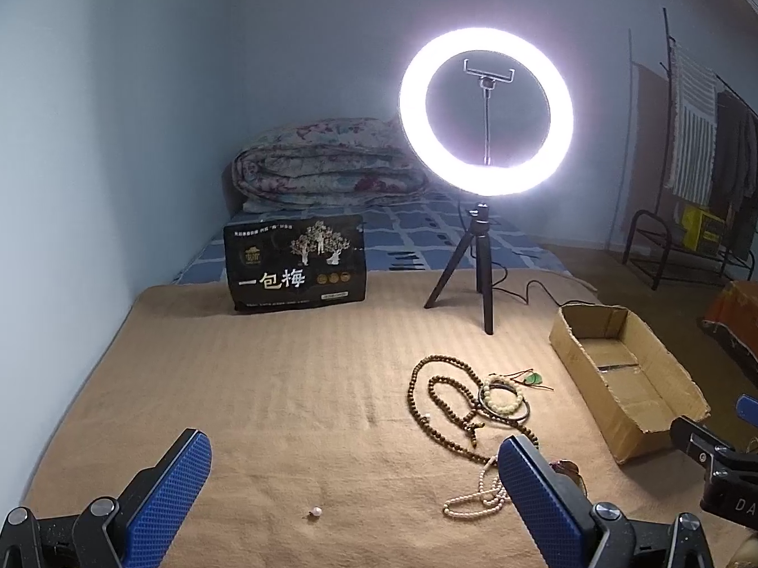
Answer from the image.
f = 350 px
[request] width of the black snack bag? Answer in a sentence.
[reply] The span of the black snack bag from edge to edge is 149mm.
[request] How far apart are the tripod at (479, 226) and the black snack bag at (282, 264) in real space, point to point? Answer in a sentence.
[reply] The real-world distance between the tripod at (479, 226) and the black snack bag at (282, 264) is approximately 324mm.
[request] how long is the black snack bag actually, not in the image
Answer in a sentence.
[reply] Judging from the image, the black snack bag is about 234mm long.
